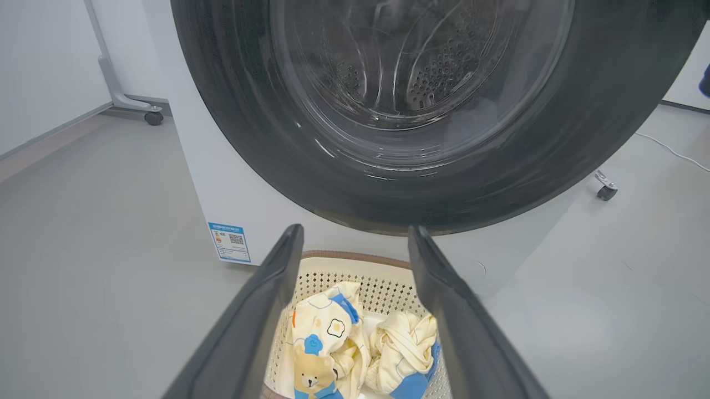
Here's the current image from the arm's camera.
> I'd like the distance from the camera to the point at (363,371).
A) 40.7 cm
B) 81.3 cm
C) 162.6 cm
A)
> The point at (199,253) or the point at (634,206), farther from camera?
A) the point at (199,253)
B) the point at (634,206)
B)
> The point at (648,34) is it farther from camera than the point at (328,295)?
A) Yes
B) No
B)
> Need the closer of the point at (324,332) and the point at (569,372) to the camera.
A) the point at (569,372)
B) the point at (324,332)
B)
